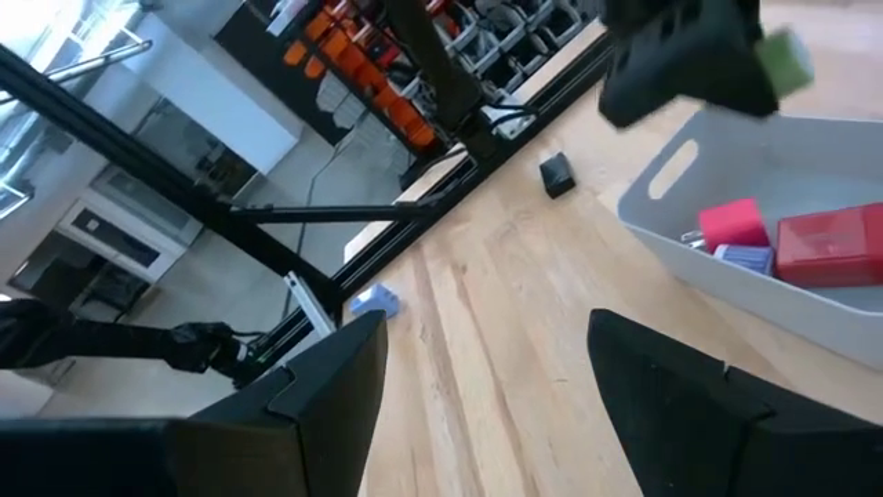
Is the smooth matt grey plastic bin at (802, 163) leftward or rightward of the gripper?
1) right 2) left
1

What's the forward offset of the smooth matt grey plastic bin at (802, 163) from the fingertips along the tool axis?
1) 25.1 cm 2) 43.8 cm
1

